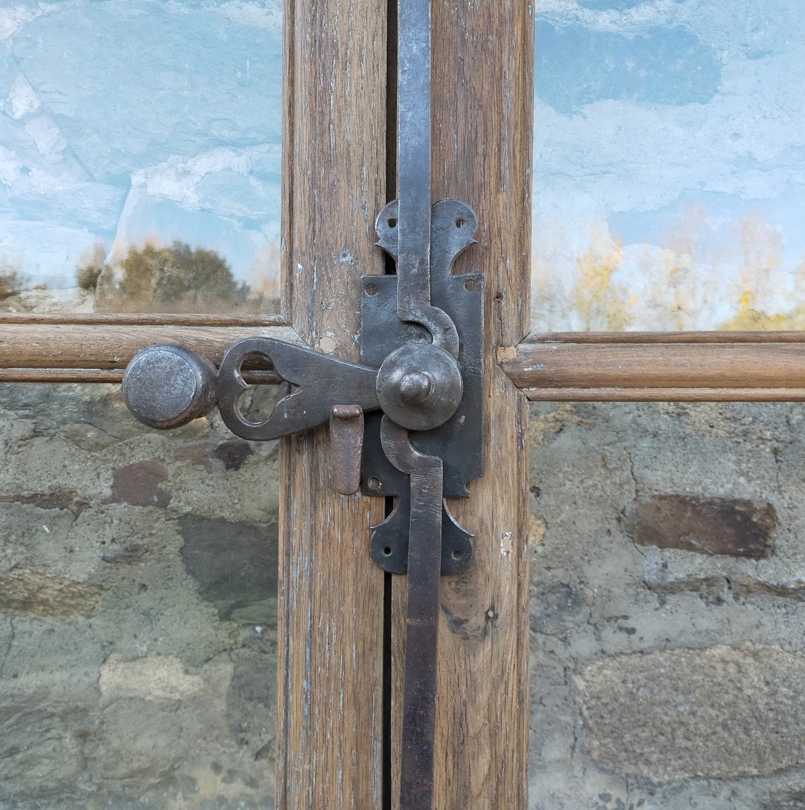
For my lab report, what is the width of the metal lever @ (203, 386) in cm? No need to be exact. 5 cm
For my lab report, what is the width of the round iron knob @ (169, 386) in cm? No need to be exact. 4 cm
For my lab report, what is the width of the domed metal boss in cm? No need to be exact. 4 cm
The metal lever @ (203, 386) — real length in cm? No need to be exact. 12 cm
